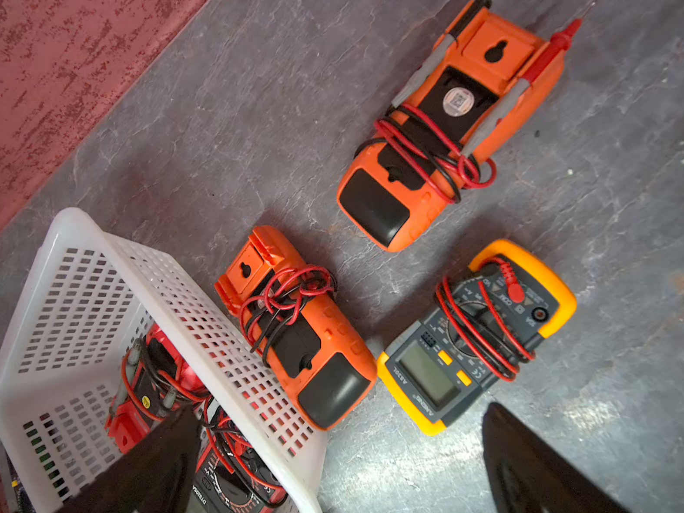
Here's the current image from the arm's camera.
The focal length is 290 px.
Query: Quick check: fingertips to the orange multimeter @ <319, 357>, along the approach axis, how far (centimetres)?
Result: 11.0
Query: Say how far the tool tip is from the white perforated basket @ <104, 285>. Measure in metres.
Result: 0.367
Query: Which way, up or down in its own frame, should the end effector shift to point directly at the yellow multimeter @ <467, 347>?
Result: down
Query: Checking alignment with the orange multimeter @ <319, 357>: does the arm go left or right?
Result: left
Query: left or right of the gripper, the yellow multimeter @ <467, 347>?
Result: right
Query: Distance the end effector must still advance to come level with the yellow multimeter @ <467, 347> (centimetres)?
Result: 9.6
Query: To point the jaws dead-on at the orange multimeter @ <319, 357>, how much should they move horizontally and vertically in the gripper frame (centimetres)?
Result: 1.5 left, 8.2 down
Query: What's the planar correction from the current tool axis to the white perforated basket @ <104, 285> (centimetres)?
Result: 27.3 left, 9.4 down
